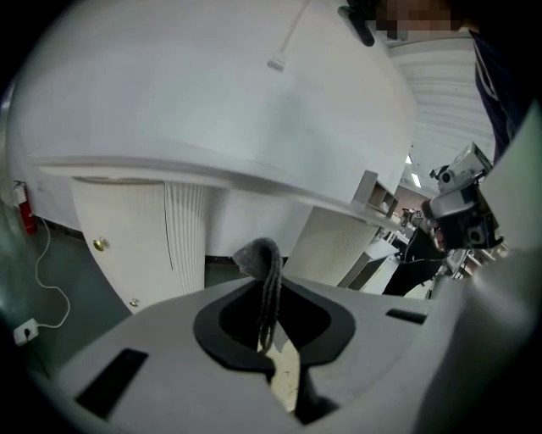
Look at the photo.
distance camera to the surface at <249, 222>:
79.0 centimetres
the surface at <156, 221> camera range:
18.7 centimetres
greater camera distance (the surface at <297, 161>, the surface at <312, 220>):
the surface at <297, 161>
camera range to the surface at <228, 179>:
14.5 centimetres
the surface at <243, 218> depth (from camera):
76.2 centimetres
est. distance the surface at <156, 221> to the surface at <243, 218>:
57.7 centimetres
